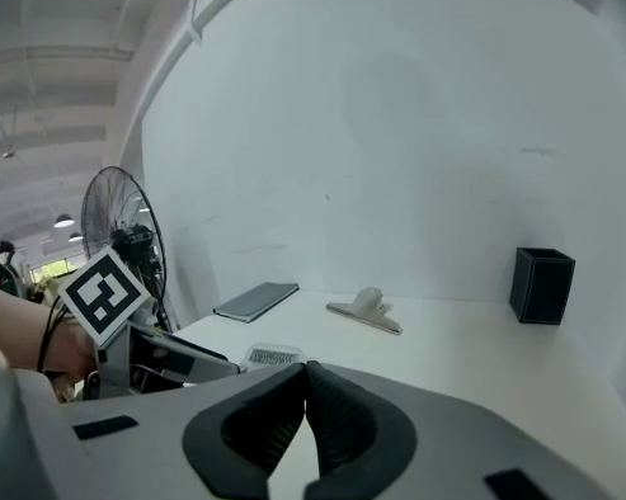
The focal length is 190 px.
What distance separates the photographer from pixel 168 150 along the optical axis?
95.4 centimetres

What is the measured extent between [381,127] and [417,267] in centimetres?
33.2

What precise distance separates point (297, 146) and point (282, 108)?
0.144 meters

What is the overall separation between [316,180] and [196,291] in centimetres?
101.9

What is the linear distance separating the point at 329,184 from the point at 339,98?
0.230 meters

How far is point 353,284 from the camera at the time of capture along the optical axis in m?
0.510

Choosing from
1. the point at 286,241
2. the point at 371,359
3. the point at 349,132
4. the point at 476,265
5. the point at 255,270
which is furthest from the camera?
the point at 255,270

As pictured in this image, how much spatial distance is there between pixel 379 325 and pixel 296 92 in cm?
64.4

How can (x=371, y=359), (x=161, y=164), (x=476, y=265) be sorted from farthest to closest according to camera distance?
(x=161, y=164) > (x=476, y=265) > (x=371, y=359)

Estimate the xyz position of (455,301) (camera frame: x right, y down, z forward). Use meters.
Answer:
(0.329, 0.113, 0.379)

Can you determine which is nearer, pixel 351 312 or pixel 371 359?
pixel 371 359

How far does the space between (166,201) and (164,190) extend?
7.9 centimetres

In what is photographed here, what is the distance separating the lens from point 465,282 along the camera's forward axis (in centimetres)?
36.4

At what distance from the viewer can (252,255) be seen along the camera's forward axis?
0.701m

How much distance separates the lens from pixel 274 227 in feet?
2.018

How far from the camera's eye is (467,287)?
0.361 meters

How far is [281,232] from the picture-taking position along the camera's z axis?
1.988 ft

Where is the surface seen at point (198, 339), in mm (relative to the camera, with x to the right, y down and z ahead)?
(-269, 209, 381)

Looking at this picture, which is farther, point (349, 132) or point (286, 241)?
point (286, 241)

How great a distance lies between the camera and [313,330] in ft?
1.231

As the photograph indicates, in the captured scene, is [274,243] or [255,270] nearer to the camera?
[274,243]

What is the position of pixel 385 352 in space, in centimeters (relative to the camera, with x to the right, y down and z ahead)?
(12.2, 16.7, 28.3)

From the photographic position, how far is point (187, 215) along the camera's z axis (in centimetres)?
92.8
